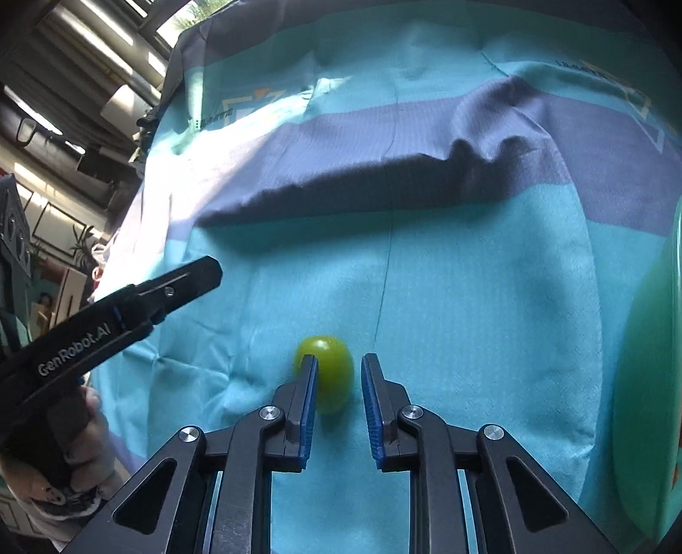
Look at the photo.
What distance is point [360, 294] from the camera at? 0.170 m
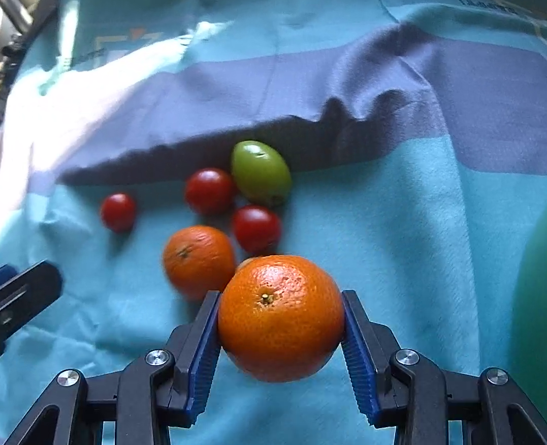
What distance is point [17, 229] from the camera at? 0.260 m
